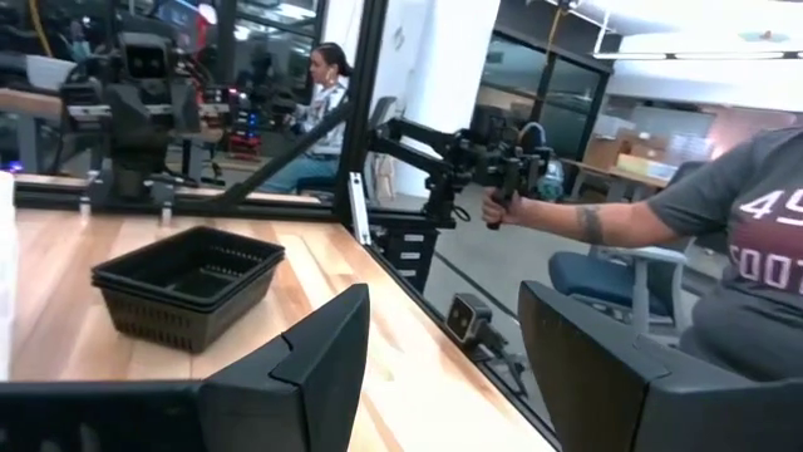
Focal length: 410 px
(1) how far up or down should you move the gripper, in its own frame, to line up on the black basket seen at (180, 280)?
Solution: Down: 15.4cm.
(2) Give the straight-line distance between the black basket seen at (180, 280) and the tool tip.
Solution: ~43.8cm.
